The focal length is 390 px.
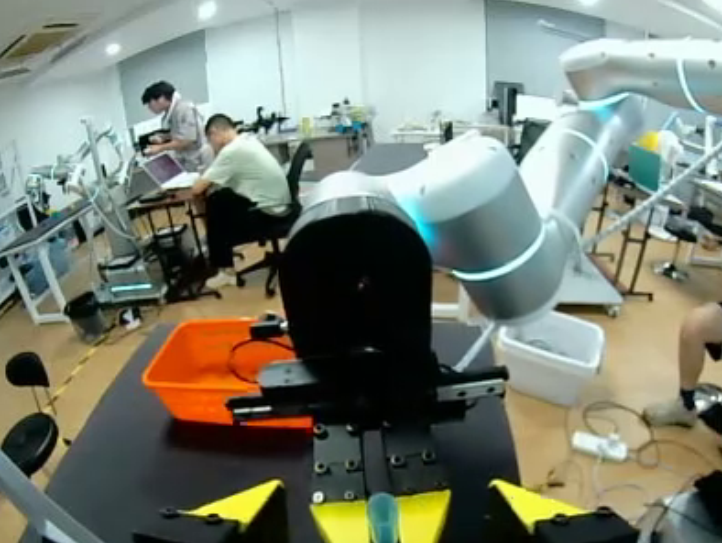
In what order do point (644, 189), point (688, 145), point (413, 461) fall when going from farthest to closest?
point (688, 145), point (644, 189), point (413, 461)

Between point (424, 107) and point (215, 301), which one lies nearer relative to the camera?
point (215, 301)

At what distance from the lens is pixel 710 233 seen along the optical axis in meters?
2.917

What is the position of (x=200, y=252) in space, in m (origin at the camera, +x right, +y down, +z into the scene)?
(-1.301, -0.194, 2.994)

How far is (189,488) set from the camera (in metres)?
0.411

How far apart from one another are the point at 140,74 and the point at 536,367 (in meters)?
6.455

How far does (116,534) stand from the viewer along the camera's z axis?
33.8 cm

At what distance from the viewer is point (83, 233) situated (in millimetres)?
4429

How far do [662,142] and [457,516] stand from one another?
408.1 cm

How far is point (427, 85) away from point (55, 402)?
5.059 m

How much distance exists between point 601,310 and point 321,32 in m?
4.507

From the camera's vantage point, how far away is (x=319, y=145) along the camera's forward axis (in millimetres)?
3713

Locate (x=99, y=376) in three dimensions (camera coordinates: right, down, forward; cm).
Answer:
(-152.8, 53.0, 183.0)

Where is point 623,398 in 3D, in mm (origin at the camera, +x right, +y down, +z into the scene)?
(1181, 524, 1388)

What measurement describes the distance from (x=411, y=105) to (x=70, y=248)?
4755mm

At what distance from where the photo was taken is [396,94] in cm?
474.5

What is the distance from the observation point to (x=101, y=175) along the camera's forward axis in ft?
7.913

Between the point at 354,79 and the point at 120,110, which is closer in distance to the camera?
the point at 354,79

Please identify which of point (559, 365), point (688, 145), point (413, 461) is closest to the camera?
point (413, 461)

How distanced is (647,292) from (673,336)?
440mm

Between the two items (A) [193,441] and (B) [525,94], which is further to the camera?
(B) [525,94]

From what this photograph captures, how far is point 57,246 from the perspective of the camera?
330.2 centimetres

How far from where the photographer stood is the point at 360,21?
14.210ft
